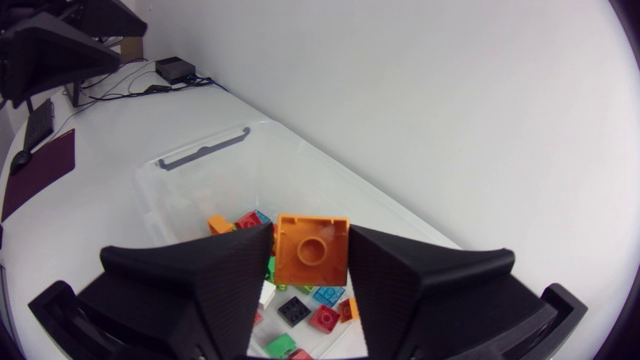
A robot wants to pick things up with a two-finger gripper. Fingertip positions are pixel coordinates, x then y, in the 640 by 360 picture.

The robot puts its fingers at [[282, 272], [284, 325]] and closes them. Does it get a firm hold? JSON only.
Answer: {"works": false, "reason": "slips"}

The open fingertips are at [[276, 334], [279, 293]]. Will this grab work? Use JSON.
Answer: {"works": false, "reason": "slips"}

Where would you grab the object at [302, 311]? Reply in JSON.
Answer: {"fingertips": [[291, 286], [294, 341]]}

